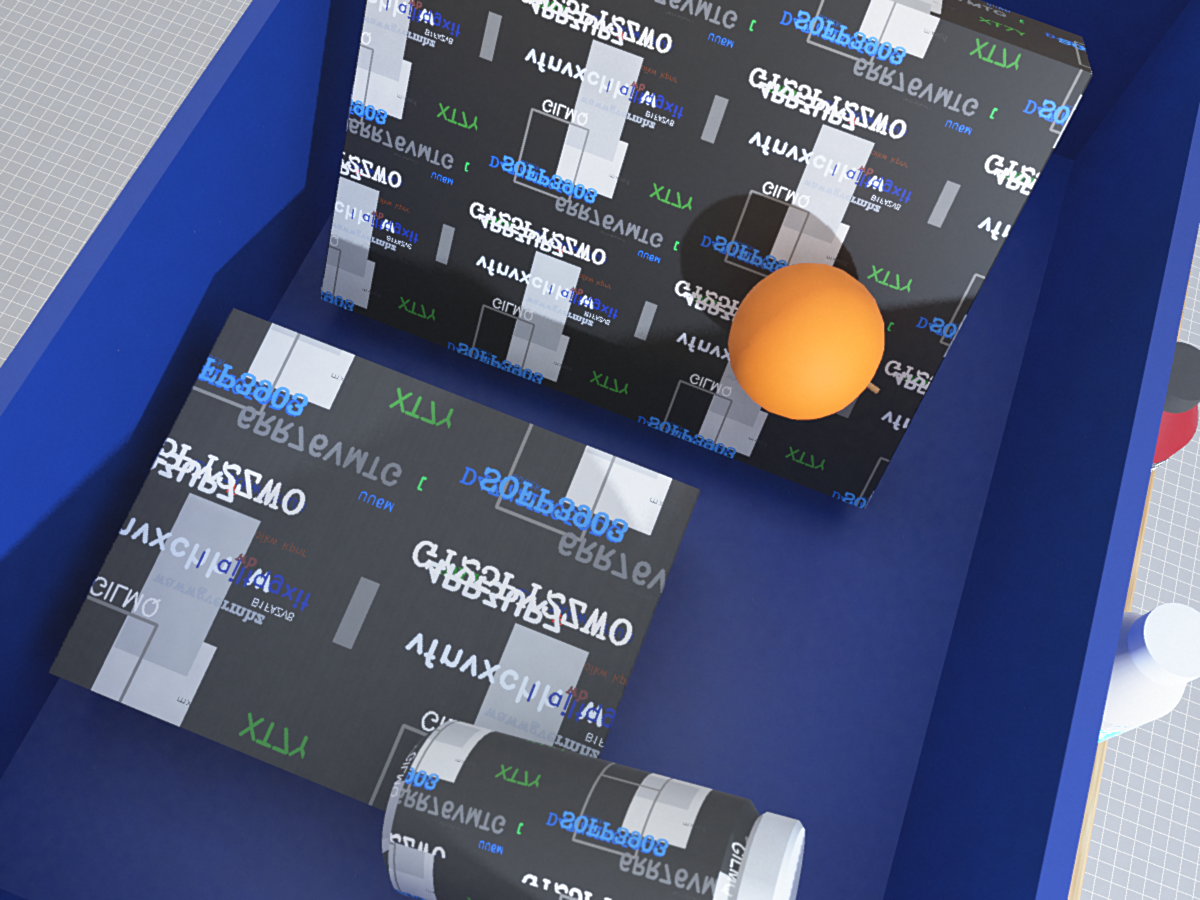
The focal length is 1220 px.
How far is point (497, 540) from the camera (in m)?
0.51
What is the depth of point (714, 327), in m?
0.56
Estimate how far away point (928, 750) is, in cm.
56.6
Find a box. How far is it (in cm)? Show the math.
Location: (689, 188)
Endpoints: (361, 36), (985, 277)
Size in pixels = sqrt((985 - 361)^2 + (277 - 36)^2) = 669 px
Physical size ≈ 28.8 cm
Depth = focal length * physical size / size in pixels = 1220 * 28.8 / 669 = 52.5 cm
